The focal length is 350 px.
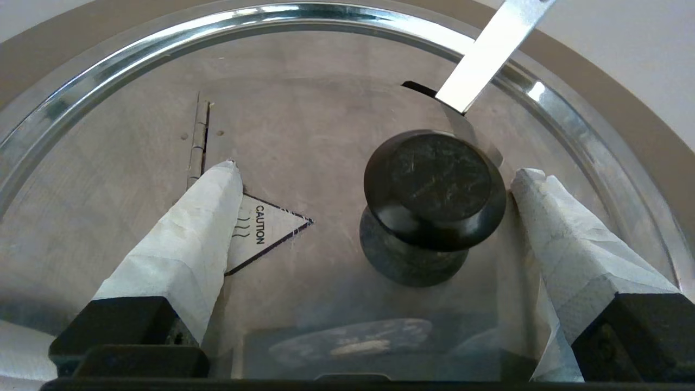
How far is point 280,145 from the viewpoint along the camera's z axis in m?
0.15

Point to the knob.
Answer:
(434, 184)

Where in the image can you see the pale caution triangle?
(269, 231)
